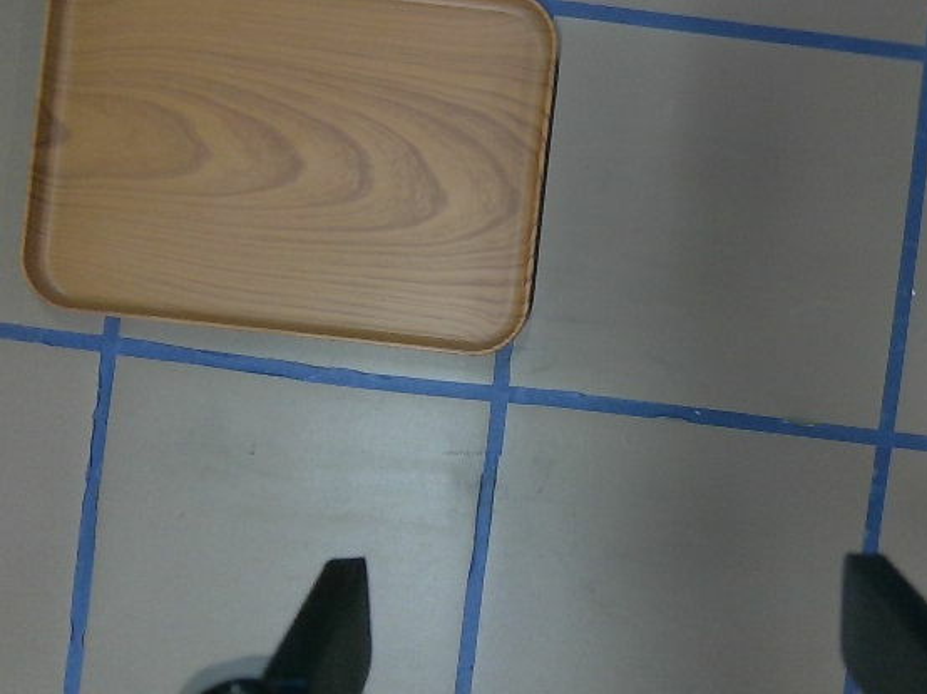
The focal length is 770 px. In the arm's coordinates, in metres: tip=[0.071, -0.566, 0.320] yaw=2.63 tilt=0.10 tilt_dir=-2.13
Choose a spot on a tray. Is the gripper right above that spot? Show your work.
Tray: pixel (288, 149)
Spot straight below the gripper: (558, 386)
Gap right in the picture ≈ -0.166 m
Gap up in the picture ≈ 0.148 m
Picture right, in the arm's axes = (cos(yaw), sin(yaw)) = (cos(2.63), sin(2.63)) = (-0.872, 0.490)
Picture up, in the arm's axes = (-sin(yaw), cos(yaw)) = (-0.490, -0.872)
Move = gap right × picture right + gap up × picture up = -0.166 × (-0.872, 0.490) + 0.148 × (-0.490, -0.872) = (0.072, -0.210) m
New position = tip + move = (0.071, -0.566) + (0.072, -0.210) = (0.143, -0.776) m
Distance to move = √(0.072² + (-0.210)²) = 0.222 m
Lined up (within 0.02 m)? 0.222 ≥ 0.02, so no
